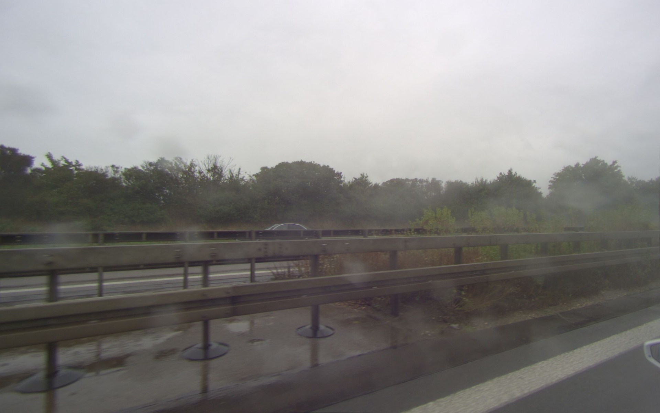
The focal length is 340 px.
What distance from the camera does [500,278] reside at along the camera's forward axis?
19.6 ft

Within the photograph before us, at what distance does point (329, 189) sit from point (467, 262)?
29338mm

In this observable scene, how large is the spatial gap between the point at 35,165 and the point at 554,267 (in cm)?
3219

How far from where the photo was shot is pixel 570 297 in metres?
6.25

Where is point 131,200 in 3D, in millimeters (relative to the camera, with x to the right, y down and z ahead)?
(-14935, -574, 25130)

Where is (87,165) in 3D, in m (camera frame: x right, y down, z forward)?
(-17.40, -3.00, 24.03)

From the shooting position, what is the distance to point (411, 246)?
497 cm

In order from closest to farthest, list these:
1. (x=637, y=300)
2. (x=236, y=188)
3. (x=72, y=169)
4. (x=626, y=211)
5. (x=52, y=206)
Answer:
1. (x=637, y=300)
2. (x=626, y=211)
3. (x=52, y=206)
4. (x=72, y=169)
5. (x=236, y=188)

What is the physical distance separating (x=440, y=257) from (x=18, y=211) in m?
26.9

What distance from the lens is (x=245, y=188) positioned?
31.5m

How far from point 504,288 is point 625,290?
348 centimetres

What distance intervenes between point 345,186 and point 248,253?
3171 centimetres

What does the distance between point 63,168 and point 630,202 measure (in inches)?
1291

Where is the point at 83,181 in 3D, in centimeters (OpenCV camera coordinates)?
(-1774, -184, 2409)

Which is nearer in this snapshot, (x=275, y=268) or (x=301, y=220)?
(x=275, y=268)

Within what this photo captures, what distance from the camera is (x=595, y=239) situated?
8.52 meters

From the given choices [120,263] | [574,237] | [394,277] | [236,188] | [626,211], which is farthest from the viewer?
[236,188]

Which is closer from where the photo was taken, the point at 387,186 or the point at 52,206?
the point at 52,206

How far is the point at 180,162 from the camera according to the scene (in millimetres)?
29074

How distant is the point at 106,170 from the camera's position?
25.2 m

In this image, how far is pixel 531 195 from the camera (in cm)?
4851

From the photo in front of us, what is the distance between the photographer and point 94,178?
24896 mm

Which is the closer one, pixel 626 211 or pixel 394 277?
pixel 394 277
